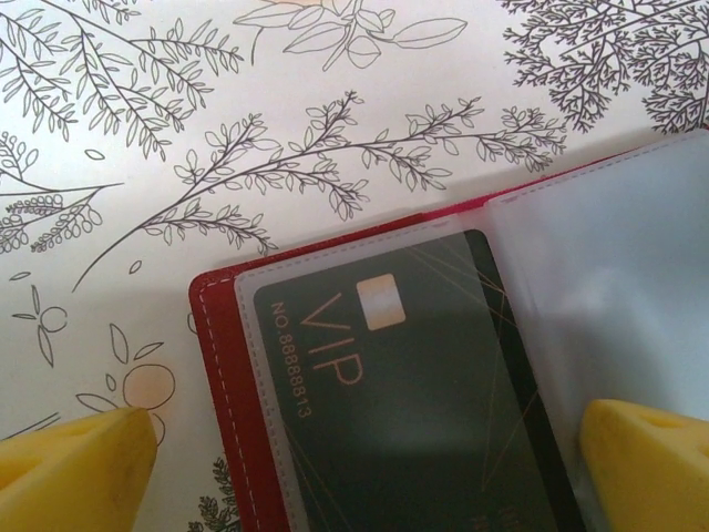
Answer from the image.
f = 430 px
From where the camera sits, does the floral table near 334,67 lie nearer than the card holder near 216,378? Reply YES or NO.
NO

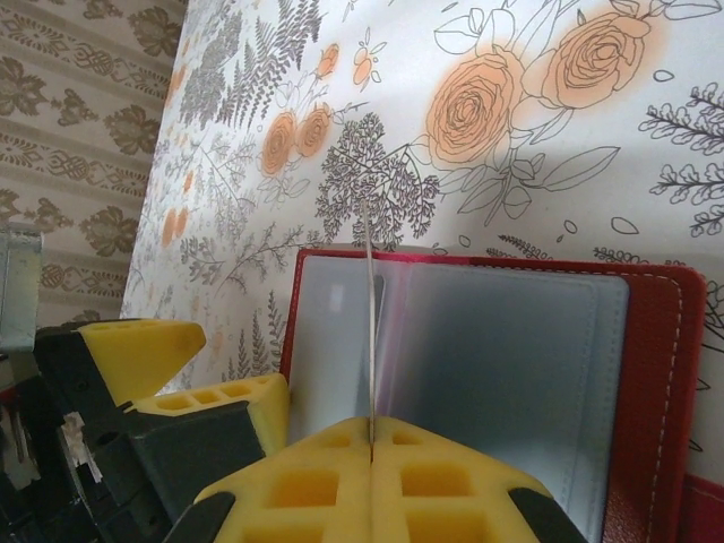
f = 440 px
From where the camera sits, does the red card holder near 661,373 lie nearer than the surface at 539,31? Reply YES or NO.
YES

